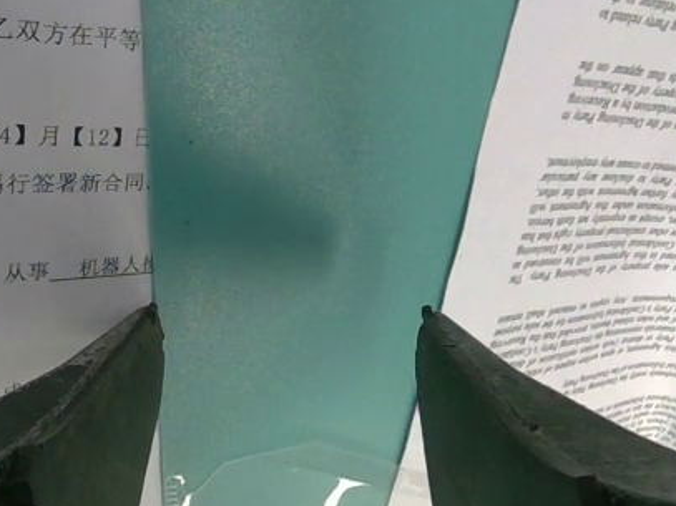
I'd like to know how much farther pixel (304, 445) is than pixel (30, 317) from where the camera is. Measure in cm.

5.7 cm

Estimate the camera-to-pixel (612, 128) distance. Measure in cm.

19.6 cm

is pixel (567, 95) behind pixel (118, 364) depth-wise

Yes

